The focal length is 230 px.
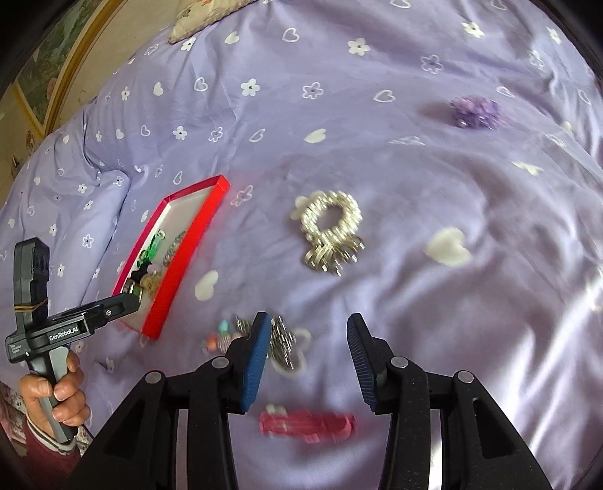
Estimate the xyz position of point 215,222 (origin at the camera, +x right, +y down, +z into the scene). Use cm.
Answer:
(-13.4, -5.4, 32.9)

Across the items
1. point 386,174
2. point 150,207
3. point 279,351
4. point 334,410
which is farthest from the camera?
point 150,207

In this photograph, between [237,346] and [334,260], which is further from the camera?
[334,260]

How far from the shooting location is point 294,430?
11.0 centimetres

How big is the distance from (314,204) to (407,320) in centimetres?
14.5

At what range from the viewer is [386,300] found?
0.153 meters

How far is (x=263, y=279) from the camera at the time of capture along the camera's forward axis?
0.216m

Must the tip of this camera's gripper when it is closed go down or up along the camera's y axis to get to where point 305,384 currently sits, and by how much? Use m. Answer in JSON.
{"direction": "down", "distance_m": 0.046}

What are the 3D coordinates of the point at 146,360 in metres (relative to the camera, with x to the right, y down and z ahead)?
(-0.204, 0.130, 0.225)

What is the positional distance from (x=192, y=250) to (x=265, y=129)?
268mm

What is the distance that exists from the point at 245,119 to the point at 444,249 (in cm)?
47.5

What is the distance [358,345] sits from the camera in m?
0.093

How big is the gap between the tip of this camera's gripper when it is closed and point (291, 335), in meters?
0.045

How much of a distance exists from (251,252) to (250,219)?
5.9 cm

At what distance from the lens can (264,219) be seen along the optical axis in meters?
0.272

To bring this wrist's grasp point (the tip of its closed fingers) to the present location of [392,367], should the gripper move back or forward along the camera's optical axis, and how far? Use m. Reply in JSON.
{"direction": "back", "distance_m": 0.056}

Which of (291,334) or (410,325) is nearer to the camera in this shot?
(410,325)

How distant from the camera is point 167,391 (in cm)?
6.2

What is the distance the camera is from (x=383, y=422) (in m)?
0.100

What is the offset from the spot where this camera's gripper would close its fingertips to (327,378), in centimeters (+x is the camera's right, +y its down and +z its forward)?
(1.3, 4.0, 0.6)

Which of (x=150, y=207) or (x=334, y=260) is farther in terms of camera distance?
(x=150, y=207)

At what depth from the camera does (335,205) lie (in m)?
0.220

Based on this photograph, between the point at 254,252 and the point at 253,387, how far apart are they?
18.1cm

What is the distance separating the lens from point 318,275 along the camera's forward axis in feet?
0.628

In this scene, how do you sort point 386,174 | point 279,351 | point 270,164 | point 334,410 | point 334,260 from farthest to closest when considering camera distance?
point 270,164 > point 386,174 > point 334,260 > point 279,351 > point 334,410

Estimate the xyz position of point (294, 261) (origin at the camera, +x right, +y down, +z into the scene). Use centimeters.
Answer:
(-1.0, 0.2, 21.2)

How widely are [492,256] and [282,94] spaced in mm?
463
